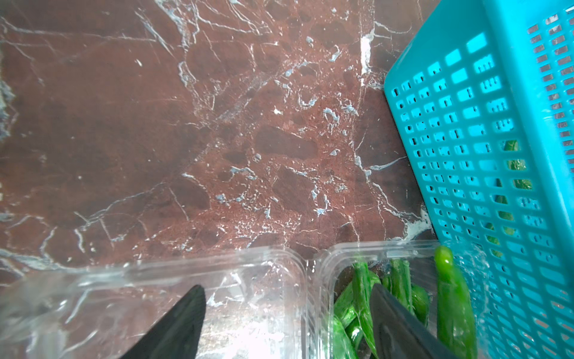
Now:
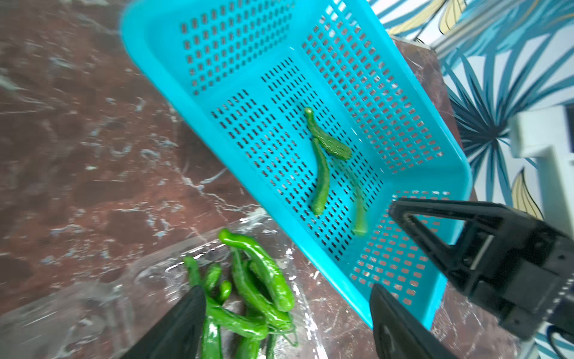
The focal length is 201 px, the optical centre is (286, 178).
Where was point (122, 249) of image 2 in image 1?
[283, 213]
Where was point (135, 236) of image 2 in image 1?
[297, 204]
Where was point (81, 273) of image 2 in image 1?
[244, 224]
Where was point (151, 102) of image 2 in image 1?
[346, 54]
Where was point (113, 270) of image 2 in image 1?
[270, 233]
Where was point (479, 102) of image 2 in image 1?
out of view
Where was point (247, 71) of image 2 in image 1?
hidden
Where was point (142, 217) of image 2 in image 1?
[308, 186]
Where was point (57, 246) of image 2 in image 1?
[231, 187]
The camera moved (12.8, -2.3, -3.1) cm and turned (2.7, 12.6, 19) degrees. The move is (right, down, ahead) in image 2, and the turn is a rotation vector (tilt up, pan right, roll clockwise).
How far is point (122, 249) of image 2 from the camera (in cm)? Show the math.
Same point in image 1: (283, 213)
Lens distortion: small
With the camera's turn undone = (283, 213) rotated by (-2.7, -12.6, -19) degrees = (252, 230)
Parallax in x = 252 - 122 = 130 px
Pixels from centre = 252 - 286 = -34 px
Depth = (focal length * move right - pixels from centre * move ahead) / parallax = (201 * 12.8 - (-34) * (-3.1)) / 130 = (2572.8 - 105.4) / 130 = 2467.4 / 130 = 19.0 cm
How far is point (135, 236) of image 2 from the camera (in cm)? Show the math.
Same point in image 1: (297, 204)
Lens distortion: small
With the camera's turn undone = (297, 204) rotated by (-2.7, -12.6, -19) degrees = (263, 216)
Parallax in x = 263 - 135 = 128 px
Pixels from centre = 263 - 286 = -23 px
Depth = (focal length * move right - pixels from centre * move ahead) / parallax = (201 * 12.8 - (-23) * (-3.1)) / 128 = (2572.8 - 71.3) / 128 = 2501.5 / 128 = 19.5 cm
